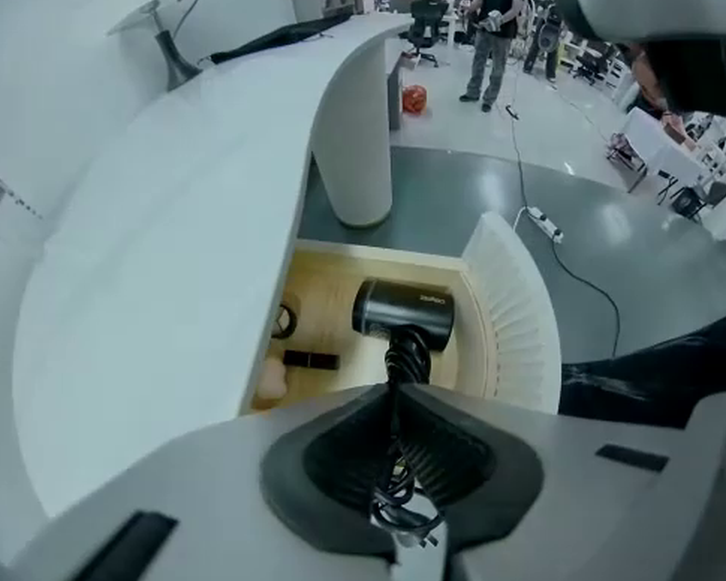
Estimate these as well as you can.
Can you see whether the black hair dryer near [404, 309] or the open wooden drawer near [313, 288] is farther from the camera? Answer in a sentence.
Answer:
The open wooden drawer is farther.
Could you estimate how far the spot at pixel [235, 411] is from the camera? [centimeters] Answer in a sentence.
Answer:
I'd estimate 7.8cm.
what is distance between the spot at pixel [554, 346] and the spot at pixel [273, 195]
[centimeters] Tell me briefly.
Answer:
Straight line: 20.3cm.
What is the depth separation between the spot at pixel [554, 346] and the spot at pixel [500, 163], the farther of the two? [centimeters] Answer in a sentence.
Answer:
The spot at pixel [500, 163] is farther by 92.0cm.
